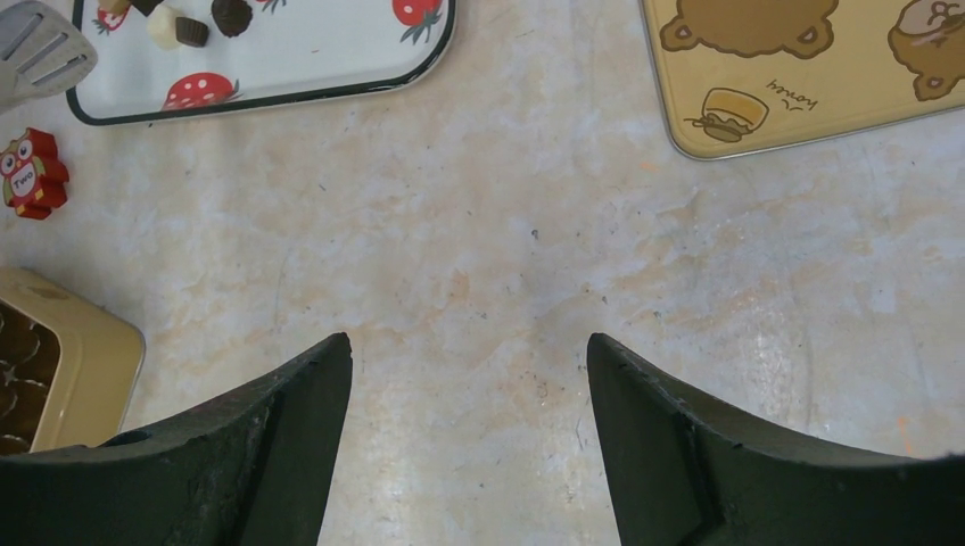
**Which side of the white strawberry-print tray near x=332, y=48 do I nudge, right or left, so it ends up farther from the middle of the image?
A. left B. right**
B

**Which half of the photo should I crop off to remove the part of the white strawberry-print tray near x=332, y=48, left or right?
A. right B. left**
B

